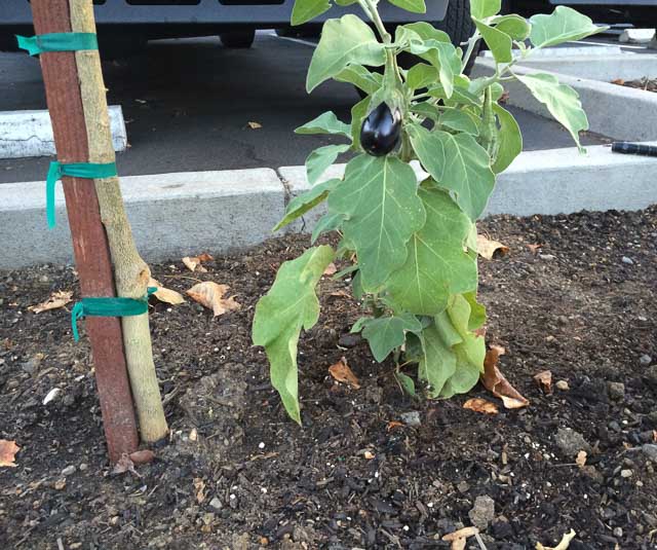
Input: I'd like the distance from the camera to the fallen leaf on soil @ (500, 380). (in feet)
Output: 4.0 ft
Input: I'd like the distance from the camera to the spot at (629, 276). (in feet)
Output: 5.1 ft
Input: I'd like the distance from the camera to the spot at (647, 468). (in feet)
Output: 3.6 ft
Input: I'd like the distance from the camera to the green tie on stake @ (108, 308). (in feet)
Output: 3.4 ft
